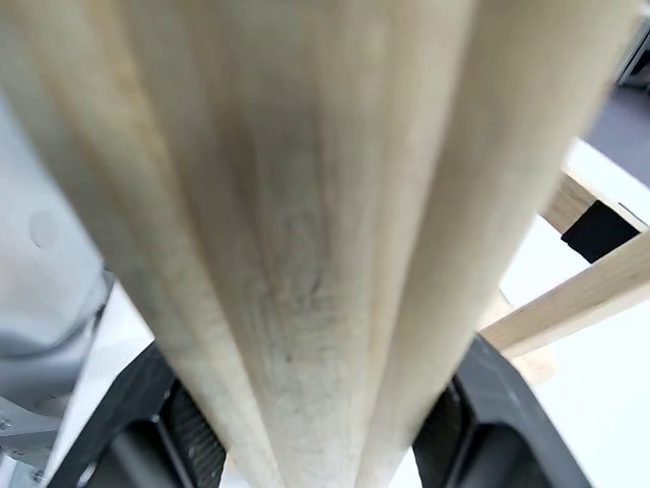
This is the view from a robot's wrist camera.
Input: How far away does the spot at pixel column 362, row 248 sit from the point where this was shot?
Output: 4.2 cm
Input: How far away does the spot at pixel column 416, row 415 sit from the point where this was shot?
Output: 6.3 cm
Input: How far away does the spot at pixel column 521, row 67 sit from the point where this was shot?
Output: 3.2 cm
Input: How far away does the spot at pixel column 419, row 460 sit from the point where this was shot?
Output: 6.9 cm
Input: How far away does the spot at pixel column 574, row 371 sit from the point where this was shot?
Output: 24.3 cm
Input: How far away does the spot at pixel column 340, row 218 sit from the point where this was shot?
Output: 4.0 cm
